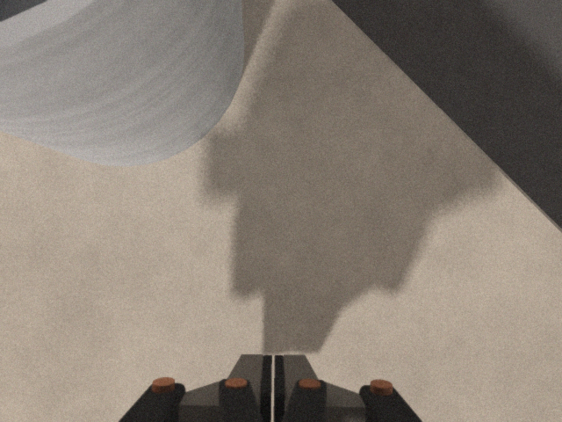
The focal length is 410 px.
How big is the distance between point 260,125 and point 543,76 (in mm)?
565

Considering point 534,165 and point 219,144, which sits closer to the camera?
point 219,144

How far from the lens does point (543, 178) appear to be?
0.718 metres

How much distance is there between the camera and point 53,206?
12.8 cm

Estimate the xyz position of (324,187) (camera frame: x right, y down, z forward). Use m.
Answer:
(0.014, -0.008, 0.133)

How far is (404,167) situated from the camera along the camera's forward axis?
0.442 ft

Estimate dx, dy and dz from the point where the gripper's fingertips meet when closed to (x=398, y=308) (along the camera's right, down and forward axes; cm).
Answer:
(4.0, -1.8, 2.1)

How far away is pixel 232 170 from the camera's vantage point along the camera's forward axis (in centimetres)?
13.2

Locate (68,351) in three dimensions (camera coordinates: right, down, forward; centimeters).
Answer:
(-6.6, 4.4, 12.7)

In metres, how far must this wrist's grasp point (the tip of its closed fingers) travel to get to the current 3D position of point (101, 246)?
0.068

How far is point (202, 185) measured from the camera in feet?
0.429

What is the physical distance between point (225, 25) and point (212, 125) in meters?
0.044

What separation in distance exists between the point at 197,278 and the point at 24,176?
0.205 ft

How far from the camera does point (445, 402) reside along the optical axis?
134mm

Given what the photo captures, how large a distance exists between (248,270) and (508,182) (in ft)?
0.300

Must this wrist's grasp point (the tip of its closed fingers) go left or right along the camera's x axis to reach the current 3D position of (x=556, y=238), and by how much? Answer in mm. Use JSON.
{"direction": "right", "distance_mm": 94}

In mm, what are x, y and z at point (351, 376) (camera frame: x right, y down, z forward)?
(23, 53, 132)

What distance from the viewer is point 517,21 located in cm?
50.9

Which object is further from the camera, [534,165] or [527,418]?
[534,165]

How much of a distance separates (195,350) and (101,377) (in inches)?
1.18

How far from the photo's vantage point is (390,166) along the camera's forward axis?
0.441 feet

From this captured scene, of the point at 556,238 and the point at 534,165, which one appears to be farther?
the point at 534,165

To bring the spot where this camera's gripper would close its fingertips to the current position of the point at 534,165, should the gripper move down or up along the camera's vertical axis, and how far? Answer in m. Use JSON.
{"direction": "up", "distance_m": 0.128}

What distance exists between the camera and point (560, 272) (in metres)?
0.137

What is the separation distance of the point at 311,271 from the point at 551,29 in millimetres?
522
